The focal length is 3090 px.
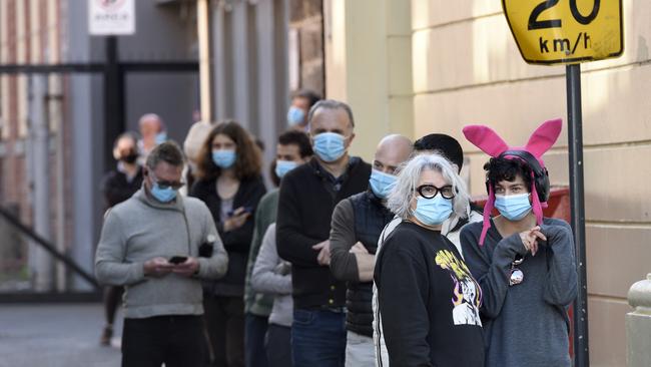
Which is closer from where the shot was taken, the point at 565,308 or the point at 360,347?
the point at 565,308

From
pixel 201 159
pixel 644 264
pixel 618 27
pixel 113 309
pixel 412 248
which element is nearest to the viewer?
pixel 412 248

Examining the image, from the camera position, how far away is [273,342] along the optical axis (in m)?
17.6

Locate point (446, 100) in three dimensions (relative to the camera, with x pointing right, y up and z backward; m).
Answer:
(0.80, 0.55, -20.61)

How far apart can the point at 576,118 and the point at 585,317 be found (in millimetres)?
820

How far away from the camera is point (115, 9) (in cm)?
3380

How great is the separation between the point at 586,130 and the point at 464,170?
7.68 ft

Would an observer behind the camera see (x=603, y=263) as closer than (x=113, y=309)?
Yes

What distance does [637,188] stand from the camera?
16462 mm

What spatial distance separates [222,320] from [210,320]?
97mm

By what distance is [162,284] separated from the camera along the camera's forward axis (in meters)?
17.2

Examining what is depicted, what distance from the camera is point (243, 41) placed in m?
34.7

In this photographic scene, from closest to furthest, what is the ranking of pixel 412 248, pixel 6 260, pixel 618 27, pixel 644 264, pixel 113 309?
pixel 412 248
pixel 618 27
pixel 644 264
pixel 113 309
pixel 6 260

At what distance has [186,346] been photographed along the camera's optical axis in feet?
56.4

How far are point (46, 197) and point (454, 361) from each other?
27433 mm

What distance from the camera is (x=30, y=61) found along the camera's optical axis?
134ft

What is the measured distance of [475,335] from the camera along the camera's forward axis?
11.2 metres

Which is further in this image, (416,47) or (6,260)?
(6,260)

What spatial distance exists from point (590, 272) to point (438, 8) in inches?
152

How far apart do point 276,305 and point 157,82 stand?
2112cm

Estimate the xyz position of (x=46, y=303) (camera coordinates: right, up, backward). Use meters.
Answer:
(-3.40, -1.46, -37.67)

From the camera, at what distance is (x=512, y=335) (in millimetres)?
12072

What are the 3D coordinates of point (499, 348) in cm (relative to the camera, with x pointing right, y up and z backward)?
(68, -65, -1214)
